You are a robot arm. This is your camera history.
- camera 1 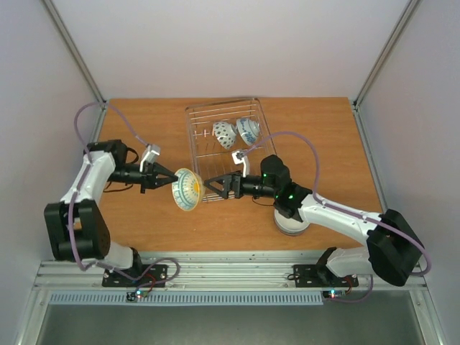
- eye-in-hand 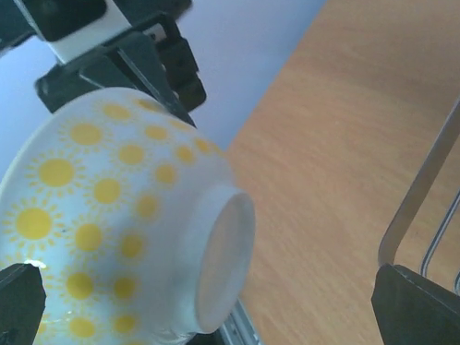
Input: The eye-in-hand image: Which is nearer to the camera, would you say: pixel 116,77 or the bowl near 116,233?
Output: the bowl near 116,233
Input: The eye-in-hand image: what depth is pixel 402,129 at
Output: 36.4 centimeters
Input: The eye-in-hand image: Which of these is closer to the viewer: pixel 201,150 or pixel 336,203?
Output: pixel 201,150
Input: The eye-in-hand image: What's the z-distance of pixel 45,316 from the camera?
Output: 10.2 centimeters
